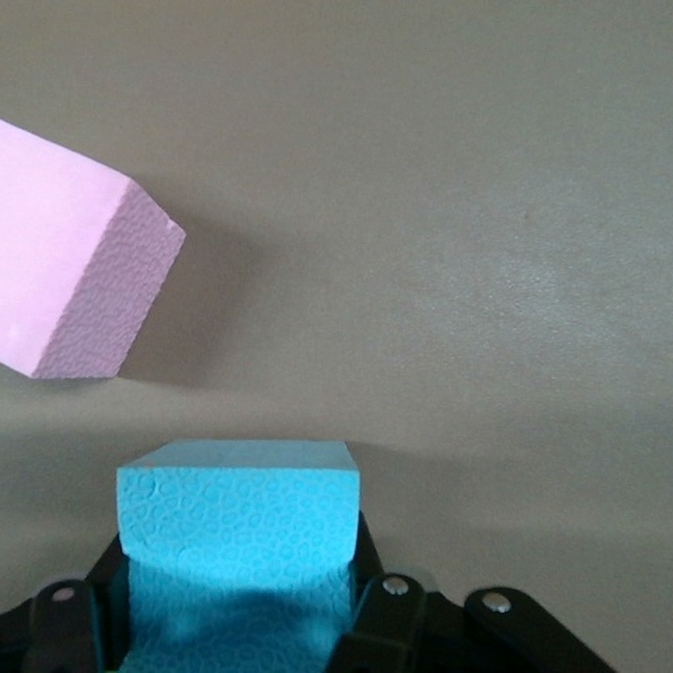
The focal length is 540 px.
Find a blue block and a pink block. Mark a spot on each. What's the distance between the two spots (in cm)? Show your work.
Blue block: at (240, 529), depth: about 12.7 cm
Pink block: at (6, 239), depth: about 14.4 cm
Difference in the image plane: about 9.6 cm
Depth difference = 14.4 - 12.7 = 1.7 cm
Straight-line distance = sqrt(difference in the image plane^2 + depth difference^2) = sqrt(9.6^2 + 1.7^2) = 9.7 cm
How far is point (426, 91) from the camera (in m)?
0.197
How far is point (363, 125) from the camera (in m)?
0.198
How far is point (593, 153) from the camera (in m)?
0.190
